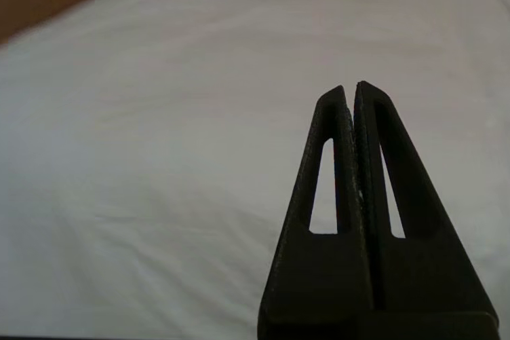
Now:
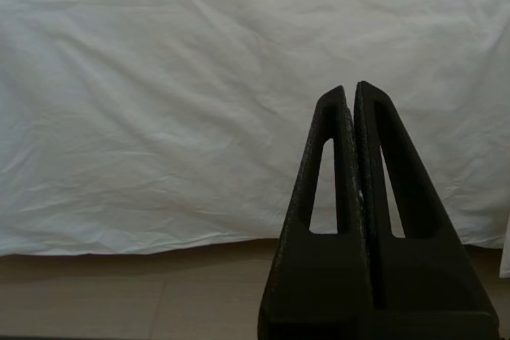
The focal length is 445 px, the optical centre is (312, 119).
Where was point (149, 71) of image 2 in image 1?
[192, 279]
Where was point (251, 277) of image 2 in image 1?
out of view
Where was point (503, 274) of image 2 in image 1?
out of view
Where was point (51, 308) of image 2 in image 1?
out of view
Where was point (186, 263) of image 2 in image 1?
out of view
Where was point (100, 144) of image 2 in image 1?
[143, 332]
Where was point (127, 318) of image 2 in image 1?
out of view
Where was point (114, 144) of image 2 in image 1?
[155, 333]
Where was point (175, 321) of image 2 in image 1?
out of view
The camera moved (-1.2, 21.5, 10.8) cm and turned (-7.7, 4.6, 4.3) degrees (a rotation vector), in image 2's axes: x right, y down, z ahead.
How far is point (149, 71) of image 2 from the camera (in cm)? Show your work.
In image 1: (192, 279)
Lens distortion: small
With the camera's turn undone = (192, 279) rotated by (7.7, -4.6, -4.3) degrees = (168, 227)
Shift in y = 227 - 71 = 156 px
Pixels from centre = 227 - 119 = 108 px
Depth = (focal length × move down - pixels from centre × move ahead) / shift = (445 × 21.5 - 108 × 10.8) / 156 = (9567.5 - 1166.4) / 156 = 8401.1 / 156 = 53.9 cm
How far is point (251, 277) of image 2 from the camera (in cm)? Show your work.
In image 1: out of view, so can't triangulate
Depth by eye ≈ 81.6 cm
